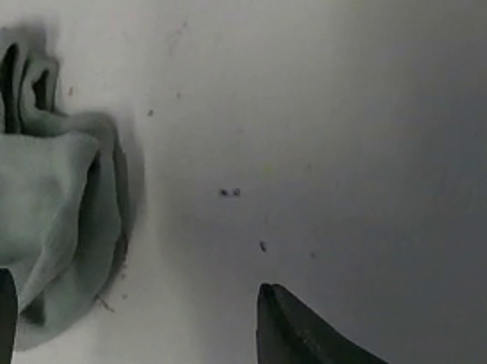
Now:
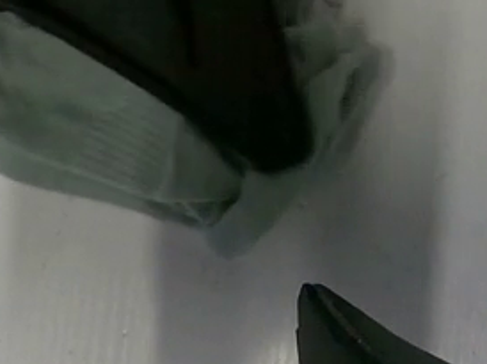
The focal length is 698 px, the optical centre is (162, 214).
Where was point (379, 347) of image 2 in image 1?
on the gripper
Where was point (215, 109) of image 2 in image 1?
moved
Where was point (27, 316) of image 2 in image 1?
out of view
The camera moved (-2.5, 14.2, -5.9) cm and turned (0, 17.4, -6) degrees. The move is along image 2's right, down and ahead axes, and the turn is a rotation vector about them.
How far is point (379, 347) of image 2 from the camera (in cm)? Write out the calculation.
In image 1: it moves with the camera, so can't triangulate
Depth by eye ≈ 10.4 cm
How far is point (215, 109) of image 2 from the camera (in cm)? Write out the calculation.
In image 1: it moved, so can't triangulate
Depth by eye ≈ 17.2 cm
